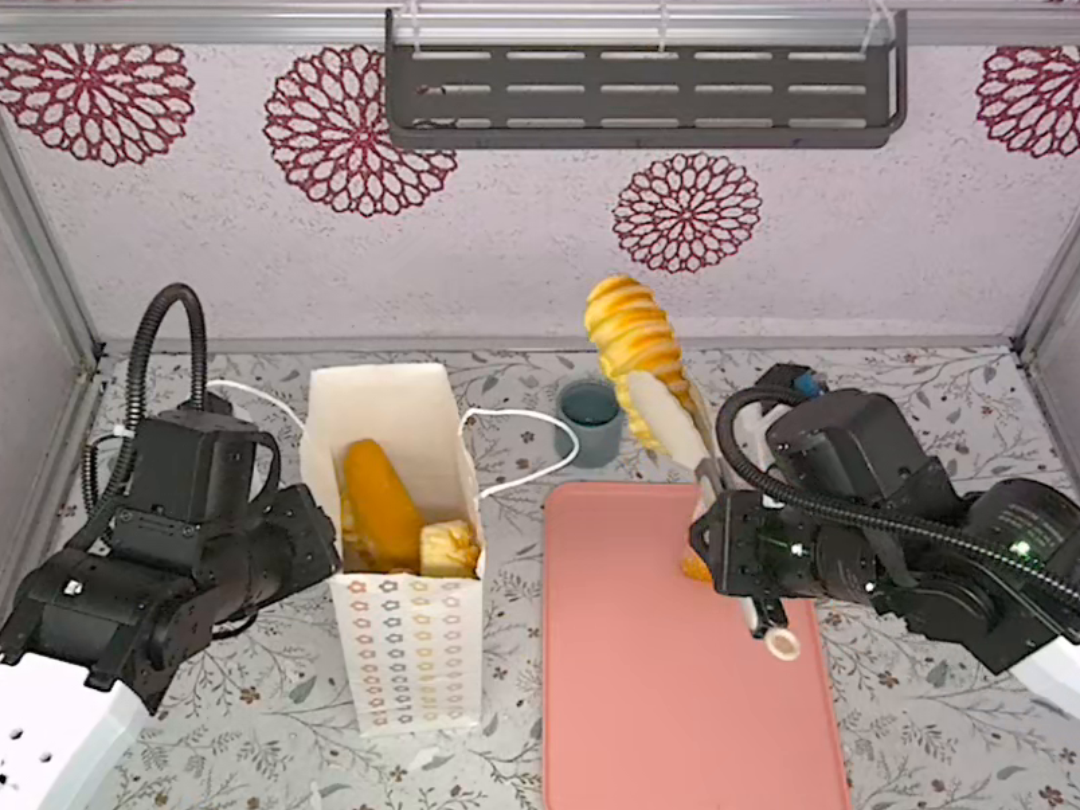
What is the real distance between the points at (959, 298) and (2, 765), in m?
1.165
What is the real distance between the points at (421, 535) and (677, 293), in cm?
57.5
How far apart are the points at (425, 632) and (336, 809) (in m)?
0.223
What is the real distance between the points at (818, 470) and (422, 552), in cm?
38.1
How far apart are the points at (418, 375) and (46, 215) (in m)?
0.559
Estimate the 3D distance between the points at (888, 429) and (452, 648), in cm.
41.3
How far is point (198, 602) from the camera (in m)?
0.520
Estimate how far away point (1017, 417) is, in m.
1.173
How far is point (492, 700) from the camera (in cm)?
94.6
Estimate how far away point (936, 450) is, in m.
1.145
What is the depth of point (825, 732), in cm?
91.6
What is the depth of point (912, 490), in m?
0.506
